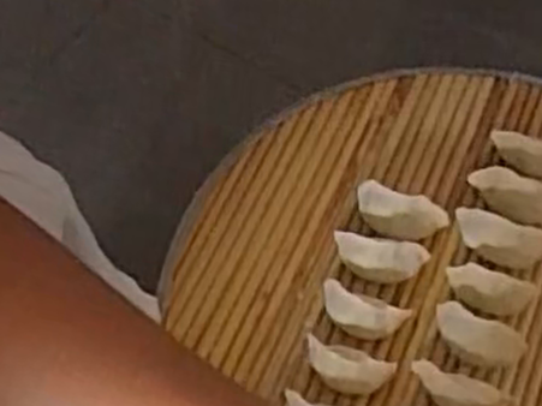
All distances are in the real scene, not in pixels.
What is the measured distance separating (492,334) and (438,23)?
415mm

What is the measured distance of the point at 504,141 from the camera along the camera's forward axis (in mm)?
635

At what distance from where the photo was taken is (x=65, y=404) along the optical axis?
25.9 centimetres

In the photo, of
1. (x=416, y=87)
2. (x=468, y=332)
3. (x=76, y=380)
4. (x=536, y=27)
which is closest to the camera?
(x=76, y=380)

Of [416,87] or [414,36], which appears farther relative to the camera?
[414,36]

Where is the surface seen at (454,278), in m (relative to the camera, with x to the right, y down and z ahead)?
(0.115, 0.047, 0.598)

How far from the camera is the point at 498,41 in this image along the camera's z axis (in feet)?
2.985

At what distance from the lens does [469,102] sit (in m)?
0.647

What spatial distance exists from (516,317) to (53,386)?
40.0 centimetres

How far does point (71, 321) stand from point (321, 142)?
396 mm

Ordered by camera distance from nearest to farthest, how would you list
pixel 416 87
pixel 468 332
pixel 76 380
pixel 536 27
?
pixel 76 380 < pixel 468 332 < pixel 416 87 < pixel 536 27

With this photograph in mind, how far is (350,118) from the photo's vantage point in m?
0.646

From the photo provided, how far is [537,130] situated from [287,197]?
0.175m

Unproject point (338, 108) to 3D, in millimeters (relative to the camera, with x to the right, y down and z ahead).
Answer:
(46, -65, 651)

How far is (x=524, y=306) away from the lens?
23.52 inches

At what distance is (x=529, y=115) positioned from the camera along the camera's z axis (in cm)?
64.7

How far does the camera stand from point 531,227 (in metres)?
0.612

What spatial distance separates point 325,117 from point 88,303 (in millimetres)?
402

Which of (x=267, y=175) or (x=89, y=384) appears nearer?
(x=89, y=384)

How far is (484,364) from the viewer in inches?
22.98

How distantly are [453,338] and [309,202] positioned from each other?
5.03 inches

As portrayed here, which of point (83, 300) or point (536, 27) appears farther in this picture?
point (536, 27)

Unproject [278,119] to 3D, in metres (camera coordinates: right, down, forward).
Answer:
(0.005, -0.059, 0.658)
